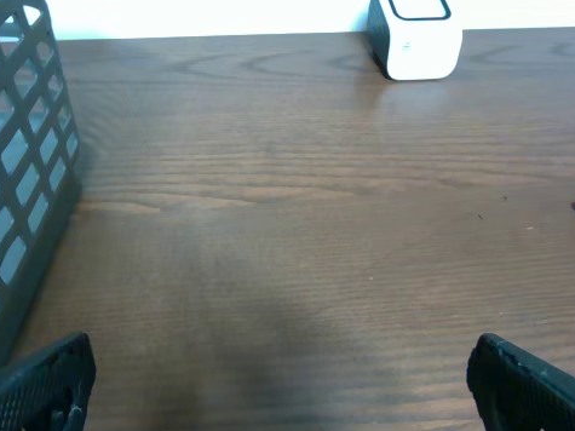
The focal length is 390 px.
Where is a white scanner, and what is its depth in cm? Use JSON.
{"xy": [414, 29], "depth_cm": 42.9}
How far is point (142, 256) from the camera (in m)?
0.28
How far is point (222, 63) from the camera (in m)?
0.48
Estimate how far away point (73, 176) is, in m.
0.30
